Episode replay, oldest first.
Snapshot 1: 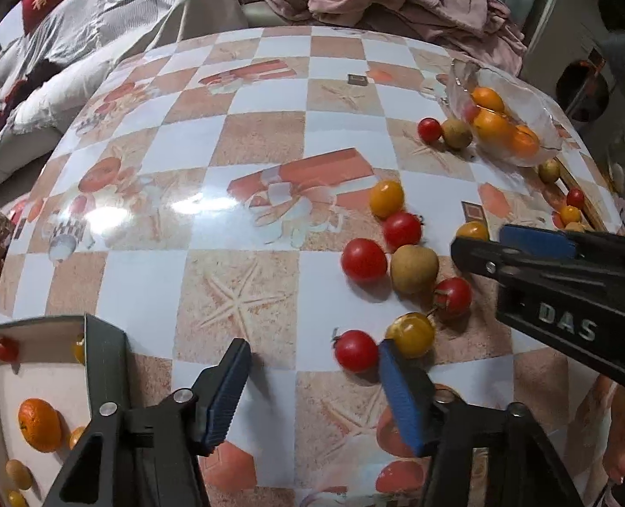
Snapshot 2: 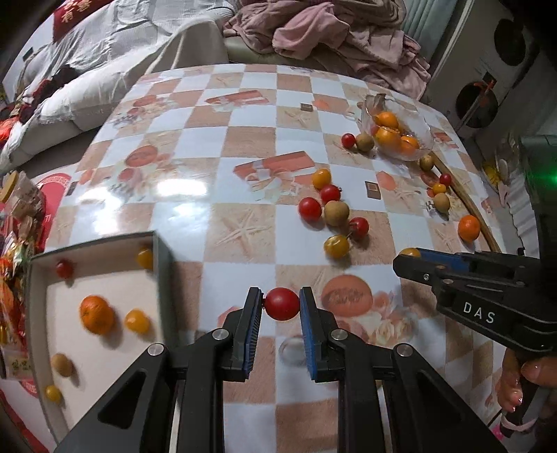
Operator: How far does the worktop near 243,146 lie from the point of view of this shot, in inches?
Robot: 9.7 inches
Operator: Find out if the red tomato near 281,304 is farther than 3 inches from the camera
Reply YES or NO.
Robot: YES
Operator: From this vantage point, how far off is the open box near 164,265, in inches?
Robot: 6.4 inches
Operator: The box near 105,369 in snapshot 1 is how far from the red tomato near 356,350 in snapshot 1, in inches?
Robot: 5.0 inches
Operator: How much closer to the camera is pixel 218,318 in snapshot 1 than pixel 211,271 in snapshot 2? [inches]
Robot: 2.1 inches
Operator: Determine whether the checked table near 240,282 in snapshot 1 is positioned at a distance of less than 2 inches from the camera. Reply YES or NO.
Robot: NO
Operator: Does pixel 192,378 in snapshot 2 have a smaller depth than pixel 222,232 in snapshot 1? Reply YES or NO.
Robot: YES
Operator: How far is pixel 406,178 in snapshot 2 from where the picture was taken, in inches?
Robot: 10.2 inches
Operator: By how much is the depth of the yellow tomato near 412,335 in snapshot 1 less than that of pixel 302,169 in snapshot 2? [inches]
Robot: 5.0 inches
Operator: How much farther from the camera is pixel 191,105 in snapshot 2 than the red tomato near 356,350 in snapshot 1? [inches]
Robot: 6.6 inches
